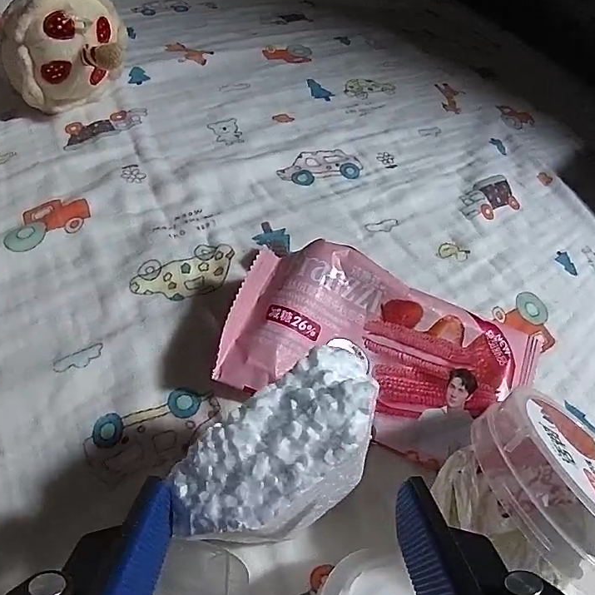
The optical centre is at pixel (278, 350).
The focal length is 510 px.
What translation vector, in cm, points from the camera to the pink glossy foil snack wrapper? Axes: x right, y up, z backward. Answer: (6.5, -0.1, -20.2)
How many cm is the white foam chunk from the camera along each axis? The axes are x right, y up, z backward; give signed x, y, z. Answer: (0.1, -2.2, -11.8)
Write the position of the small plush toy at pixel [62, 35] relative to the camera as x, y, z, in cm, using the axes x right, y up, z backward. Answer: (-12.4, 18.4, -23.0)
